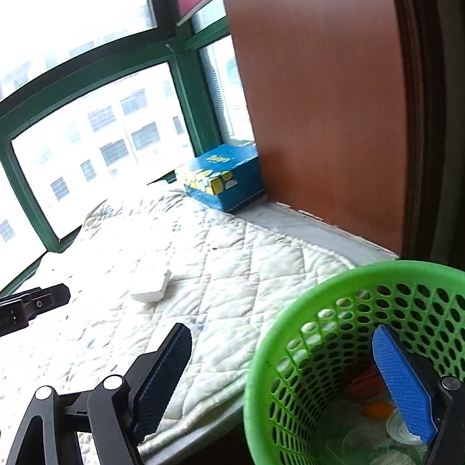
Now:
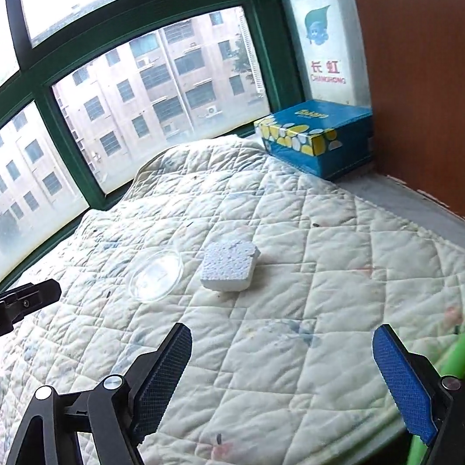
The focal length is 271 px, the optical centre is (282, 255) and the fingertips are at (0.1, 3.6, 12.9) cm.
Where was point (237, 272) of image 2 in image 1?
[154, 287]
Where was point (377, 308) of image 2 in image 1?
[249, 300]
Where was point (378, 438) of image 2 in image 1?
[249, 391]
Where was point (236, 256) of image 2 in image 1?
[154, 275]
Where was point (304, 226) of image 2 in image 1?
[205, 250]
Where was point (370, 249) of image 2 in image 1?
[250, 261]
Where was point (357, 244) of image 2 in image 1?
[241, 258]
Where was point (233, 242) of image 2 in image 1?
[153, 266]
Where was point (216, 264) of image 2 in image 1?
[140, 282]
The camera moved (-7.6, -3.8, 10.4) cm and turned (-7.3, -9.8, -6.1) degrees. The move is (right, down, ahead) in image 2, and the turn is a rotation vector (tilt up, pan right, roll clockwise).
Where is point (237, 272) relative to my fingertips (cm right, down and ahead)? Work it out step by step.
Same point in image 1: (154, 287)
Lens distortion: large, but it has little effect on this depth
Without the rotation = (154, 287) rotated by (7.3, 9.8, 6.1) degrees = (207, 241)
Parallax in y = 241 - 272 = -31 px
Pixels from centre = 241 - 255 = -14 px
Depth = (focal length · move down - pixels from centre · move ahead) / parallax = (271 · (-3.8) - (-14) · 10.4) / (-31) = (-1029.8 - (-145.6)) / (-31) = -884.2 / (-31) = 28.5 cm
Right of the camera = (x - centre x) · depth / focal length = (237 - 282) · 28.5 / 271 = -4.7 cm
Down from the camera = (y - centre y) · depth / focal length = (272 - 255) · 28.5 / 271 = 1.8 cm
From the fingertips = (right, down, depth) - fingertips = (-4.7, 1.8, 28.5) - (0.1, 3.6, 12.9) = (-4.8, -1.8, 15.6) cm
Would closing now pinch that exact spot? no
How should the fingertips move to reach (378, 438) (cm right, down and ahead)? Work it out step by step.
Same point in image 1: (249, 391)
Lens distortion: too large to triangulate
Depth by eye ≈ 16.5 cm
Right of the camera ≈ 7.5 cm
Down from the camera ≈ 14.2 cm
From the fingertips = (right, down, depth) - fingertips = (7.5, 14.2, 16.5) - (0.1, 3.6, 12.9) = (7.4, 10.6, 3.6) cm
Would closing now pinch that exact spot? no
